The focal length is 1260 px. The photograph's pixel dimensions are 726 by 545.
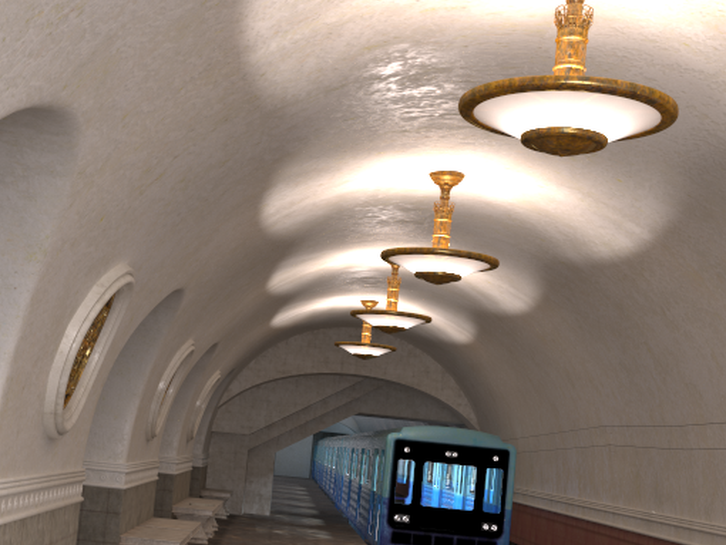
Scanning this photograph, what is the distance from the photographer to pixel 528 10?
274 inches

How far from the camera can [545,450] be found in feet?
62.2

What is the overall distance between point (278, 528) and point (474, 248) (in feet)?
34.9

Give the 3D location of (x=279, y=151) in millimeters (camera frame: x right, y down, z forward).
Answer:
(-583, -841, 8847)

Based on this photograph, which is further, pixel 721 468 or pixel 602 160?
pixel 721 468

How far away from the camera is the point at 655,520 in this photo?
13.6m

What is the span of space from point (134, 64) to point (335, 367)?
1992 centimetres

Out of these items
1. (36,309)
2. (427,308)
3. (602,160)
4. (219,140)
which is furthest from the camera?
(427,308)

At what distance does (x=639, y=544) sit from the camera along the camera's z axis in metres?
14.2

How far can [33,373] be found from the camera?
278 inches

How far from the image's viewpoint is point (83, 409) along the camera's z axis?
9101 mm

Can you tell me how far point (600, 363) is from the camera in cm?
1471

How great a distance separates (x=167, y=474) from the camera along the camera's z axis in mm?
18197

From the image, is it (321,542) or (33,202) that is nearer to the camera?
(33,202)

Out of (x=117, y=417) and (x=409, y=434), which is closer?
(x=117, y=417)

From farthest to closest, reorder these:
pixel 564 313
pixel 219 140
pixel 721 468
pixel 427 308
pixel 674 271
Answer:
pixel 427 308 → pixel 564 313 → pixel 721 468 → pixel 674 271 → pixel 219 140

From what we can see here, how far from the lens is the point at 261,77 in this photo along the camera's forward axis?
6894 mm

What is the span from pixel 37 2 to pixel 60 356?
3.75 metres

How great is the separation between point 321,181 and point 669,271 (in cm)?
301

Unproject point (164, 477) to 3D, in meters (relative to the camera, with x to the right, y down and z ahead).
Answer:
(-2.90, 3.00, 18.18)

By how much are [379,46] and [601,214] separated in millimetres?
4114

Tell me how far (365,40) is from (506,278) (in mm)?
8251

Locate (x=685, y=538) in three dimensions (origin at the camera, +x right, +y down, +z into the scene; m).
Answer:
(3.17, 2.63, 12.66)
